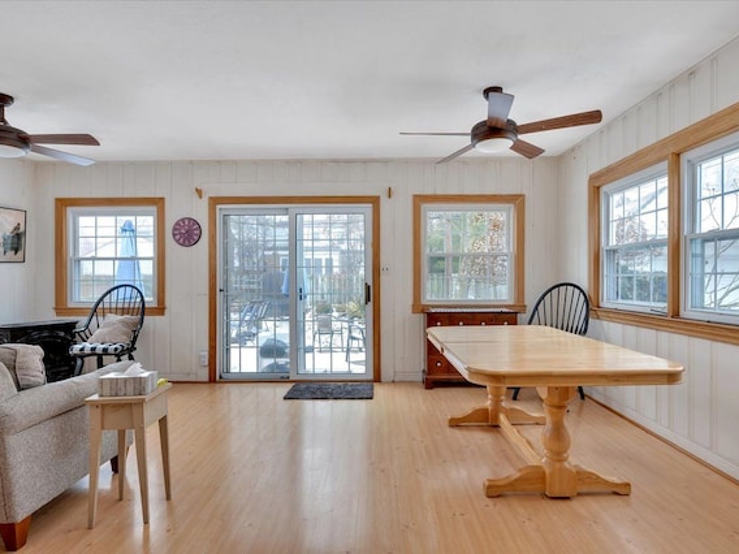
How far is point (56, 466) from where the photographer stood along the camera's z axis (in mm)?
1980

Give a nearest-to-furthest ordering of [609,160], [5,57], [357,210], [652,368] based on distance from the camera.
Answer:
[652,368]
[5,57]
[609,160]
[357,210]

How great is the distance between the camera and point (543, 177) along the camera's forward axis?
4648mm

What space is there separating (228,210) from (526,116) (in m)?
3.25

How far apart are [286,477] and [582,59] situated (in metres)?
3.10

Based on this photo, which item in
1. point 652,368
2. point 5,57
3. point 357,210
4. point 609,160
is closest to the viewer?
point 652,368

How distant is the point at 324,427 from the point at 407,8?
2.84m

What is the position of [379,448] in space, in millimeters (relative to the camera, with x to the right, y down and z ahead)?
(69, 1177, 2845)

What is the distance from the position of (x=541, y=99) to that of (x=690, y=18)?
102 cm

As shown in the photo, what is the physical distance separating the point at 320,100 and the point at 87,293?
366cm

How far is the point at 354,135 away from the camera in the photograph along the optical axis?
12.8ft

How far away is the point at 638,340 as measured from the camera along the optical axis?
10.6ft

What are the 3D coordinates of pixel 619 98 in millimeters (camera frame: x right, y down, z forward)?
(1895, -1352, 3096)

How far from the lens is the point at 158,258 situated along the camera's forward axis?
4.72m

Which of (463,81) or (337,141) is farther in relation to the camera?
(337,141)

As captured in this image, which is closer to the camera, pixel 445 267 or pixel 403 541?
pixel 403 541

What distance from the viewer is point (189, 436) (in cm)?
310

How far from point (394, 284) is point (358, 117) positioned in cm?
190

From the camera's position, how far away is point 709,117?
2.50m

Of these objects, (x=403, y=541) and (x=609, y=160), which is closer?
(x=403, y=541)

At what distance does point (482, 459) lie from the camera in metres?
2.64

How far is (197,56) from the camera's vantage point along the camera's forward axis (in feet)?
8.27

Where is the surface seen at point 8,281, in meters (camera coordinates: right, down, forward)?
(-3.82, 0.05, 4.44)
